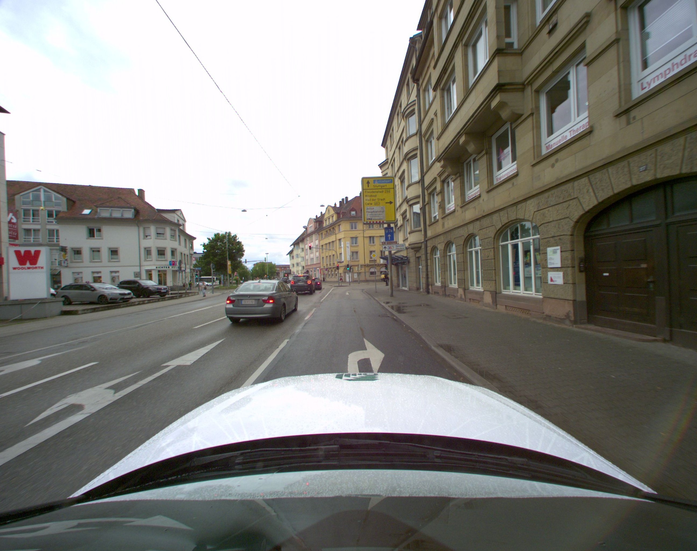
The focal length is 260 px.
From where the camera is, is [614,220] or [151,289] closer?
[614,220]

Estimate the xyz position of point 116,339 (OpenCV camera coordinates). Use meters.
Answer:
(-6.25, 1.72, 6.88)

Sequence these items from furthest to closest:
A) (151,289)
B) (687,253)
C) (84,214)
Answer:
(84,214)
(151,289)
(687,253)

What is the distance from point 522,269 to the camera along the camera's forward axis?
8.12 m

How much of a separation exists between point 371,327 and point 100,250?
49919 millimetres

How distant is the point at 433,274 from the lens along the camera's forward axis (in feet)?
53.0

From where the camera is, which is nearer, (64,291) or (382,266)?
(64,291)

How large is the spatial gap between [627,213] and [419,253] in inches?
540

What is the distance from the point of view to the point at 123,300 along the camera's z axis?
1795 centimetres

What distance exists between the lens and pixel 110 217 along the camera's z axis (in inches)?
1567

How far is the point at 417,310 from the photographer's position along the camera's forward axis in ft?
34.7

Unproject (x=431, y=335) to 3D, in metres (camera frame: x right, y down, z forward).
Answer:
(1.88, 1.47, 6.30)

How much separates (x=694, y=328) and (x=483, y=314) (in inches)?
180

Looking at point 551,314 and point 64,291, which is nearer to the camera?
point 551,314

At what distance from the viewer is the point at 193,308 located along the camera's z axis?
46.3 feet

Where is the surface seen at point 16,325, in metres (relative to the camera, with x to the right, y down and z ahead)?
(-14.31, 2.16, 11.09)

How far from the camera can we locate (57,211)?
3957 cm

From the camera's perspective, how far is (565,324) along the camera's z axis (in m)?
6.35

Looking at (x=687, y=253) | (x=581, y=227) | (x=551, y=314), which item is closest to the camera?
(x=687, y=253)

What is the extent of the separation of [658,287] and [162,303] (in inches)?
1006

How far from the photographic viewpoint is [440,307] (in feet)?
37.0

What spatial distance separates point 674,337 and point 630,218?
315 cm

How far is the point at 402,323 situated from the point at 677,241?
19.9 feet
